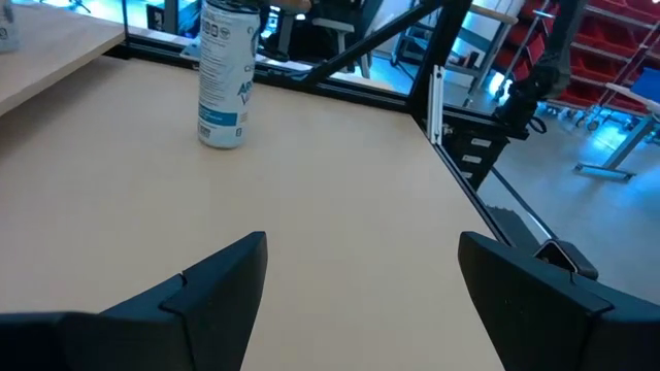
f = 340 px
Tell me if the spot at (x=500, y=38) is nearer to the camera than 2.4 meters. Return a boolean.

False

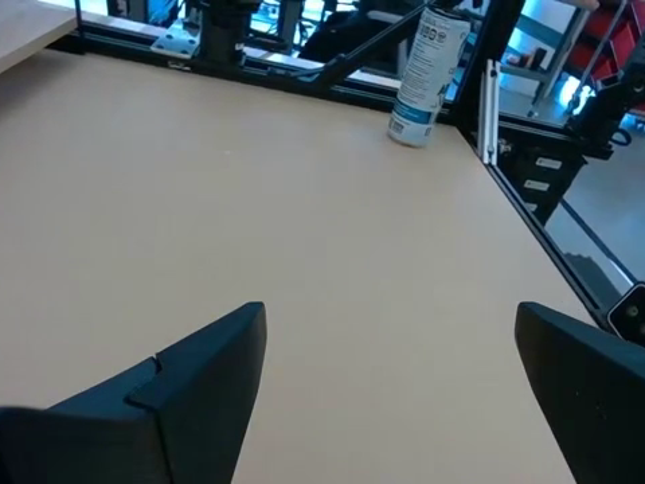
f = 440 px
Tell me if the spot at (x=124, y=211) is nearer to the camera than 0.6 meters. Return a boolean.

True

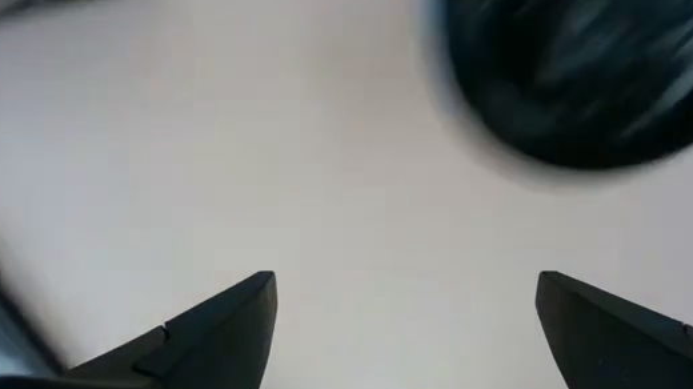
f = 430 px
Tell me if the spot at (x=41, y=3) is nearer to the camera than 0.3 meters. Return a boolean.

True

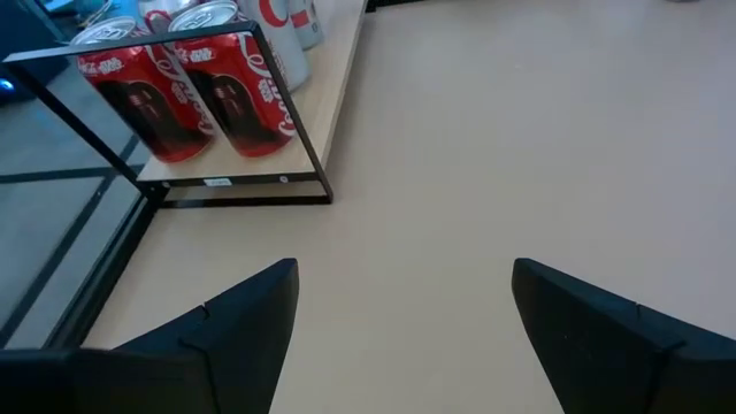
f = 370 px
Tell me if the spot at (x=584, y=98) is nearer to the camera than 0.2 meters. Return a boolean.

False

